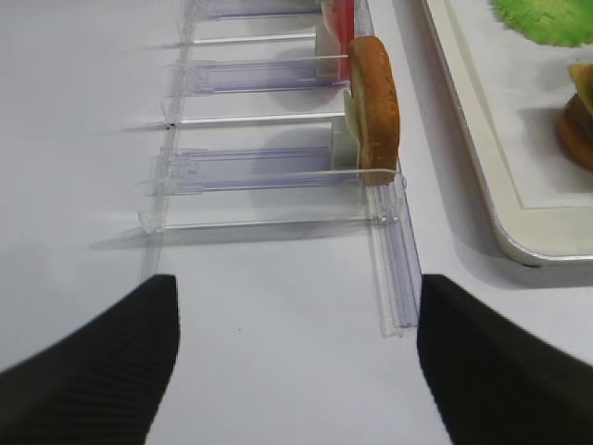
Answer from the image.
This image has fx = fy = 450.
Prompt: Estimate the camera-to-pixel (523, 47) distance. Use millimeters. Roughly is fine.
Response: 441

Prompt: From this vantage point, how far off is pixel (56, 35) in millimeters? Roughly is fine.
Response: 492

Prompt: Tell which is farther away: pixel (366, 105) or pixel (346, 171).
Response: pixel (346, 171)

